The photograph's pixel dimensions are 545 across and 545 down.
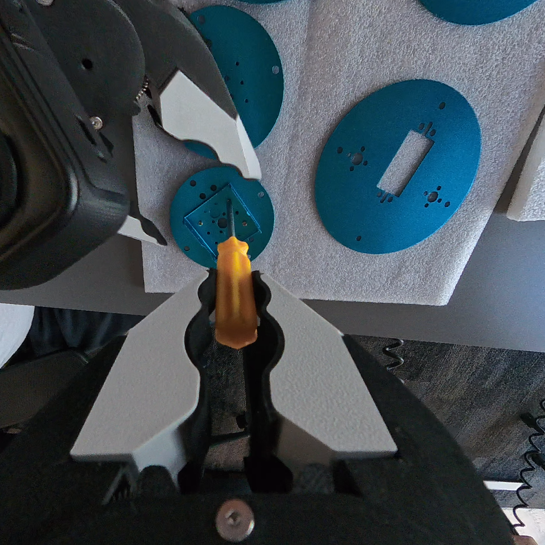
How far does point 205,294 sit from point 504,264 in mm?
302

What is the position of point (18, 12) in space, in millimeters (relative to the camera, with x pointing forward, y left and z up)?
(71, 58, 58)

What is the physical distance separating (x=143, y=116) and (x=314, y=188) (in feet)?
0.421

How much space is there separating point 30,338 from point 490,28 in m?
0.552

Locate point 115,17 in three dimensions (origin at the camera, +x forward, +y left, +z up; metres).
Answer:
(0.108, 0.054, 0.084)

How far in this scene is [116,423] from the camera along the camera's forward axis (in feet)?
0.207

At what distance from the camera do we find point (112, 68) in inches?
4.66

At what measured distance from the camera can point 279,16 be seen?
202mm

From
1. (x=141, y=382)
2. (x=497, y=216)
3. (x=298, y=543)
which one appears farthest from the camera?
(x=497, y=216)

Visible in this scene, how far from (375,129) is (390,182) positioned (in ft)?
0.135

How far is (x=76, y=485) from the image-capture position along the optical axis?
5.1 cm

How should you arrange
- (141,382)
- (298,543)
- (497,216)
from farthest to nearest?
(497,216), (141,382), (298,543)

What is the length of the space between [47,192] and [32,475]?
2.25 inches

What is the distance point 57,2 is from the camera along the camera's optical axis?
0.098 meters

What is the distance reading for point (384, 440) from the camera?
0.215 ft

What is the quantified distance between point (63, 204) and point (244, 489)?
1.058 meters

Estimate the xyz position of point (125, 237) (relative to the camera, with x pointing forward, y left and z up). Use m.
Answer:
(0.243, 0.120, 0.027)

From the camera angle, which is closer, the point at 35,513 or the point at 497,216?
the point at 35,513

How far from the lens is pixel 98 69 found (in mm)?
116

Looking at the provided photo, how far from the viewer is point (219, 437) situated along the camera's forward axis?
1.219 meters

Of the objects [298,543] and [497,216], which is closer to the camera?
[298,543]

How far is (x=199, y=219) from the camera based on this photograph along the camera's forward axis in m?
0.241
